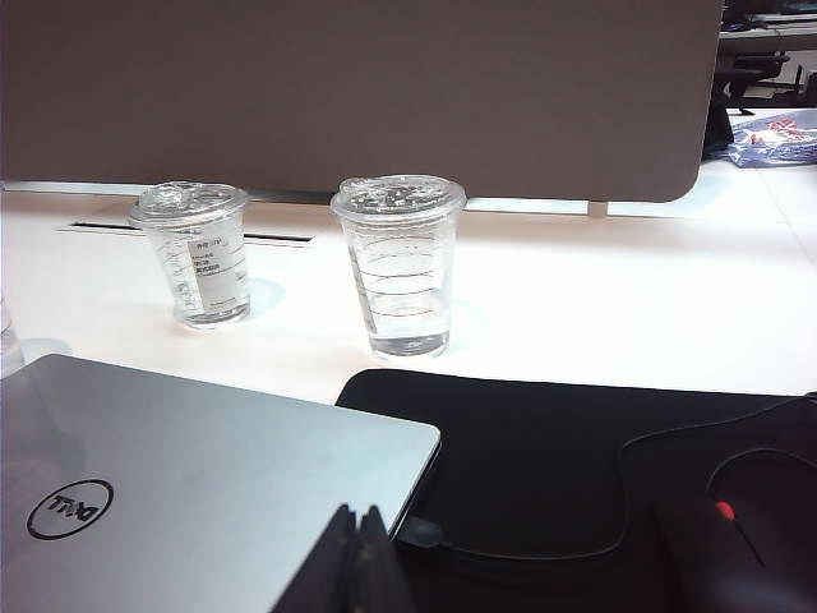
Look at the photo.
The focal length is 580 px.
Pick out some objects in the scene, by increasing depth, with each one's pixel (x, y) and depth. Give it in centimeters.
- black computer mouse: [727, 557], 23.7 cm
- silver Dell laptop: [125, 489], 30.3 cm
- black desk mat: [521, 468], 32.5 cm
- clear plastic cup: [400, 230], 37.6 cm
- clear plastic cup: [194, 230], 45.3 cm
- brown desk divider panel: [540, 98], 63.1 cm
- clear plastic bag: [789, 137], 82.8 cm

